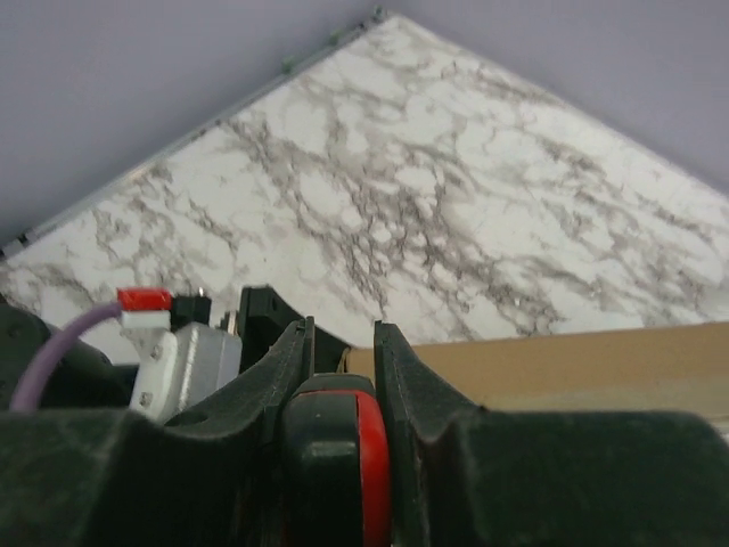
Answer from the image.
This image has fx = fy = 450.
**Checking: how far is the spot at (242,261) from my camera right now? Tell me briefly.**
519 mm, roughly.

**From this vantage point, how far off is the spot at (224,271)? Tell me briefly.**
It's 512 mm away.

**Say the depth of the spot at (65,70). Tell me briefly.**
Maybe 498 mm.

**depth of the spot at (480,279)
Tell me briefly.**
Roughly 504 mm from the viewpoint.

